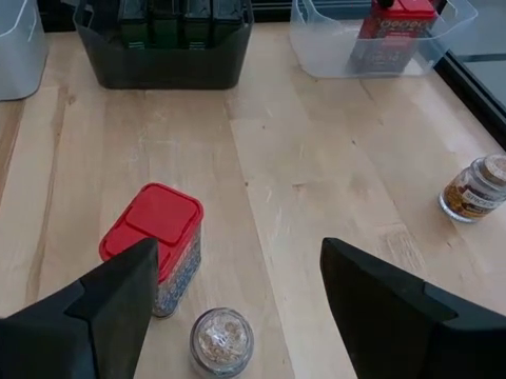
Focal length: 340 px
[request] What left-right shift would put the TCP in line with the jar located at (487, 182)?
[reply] Right: 8.9 inches.
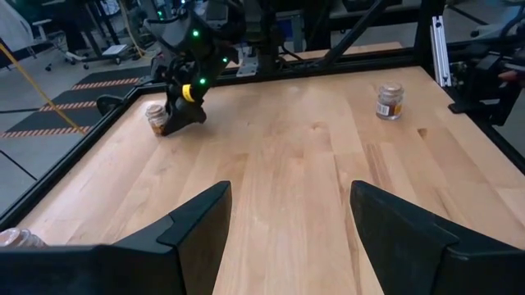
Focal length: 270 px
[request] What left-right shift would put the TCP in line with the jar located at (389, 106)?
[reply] Right: 8.1 inches.
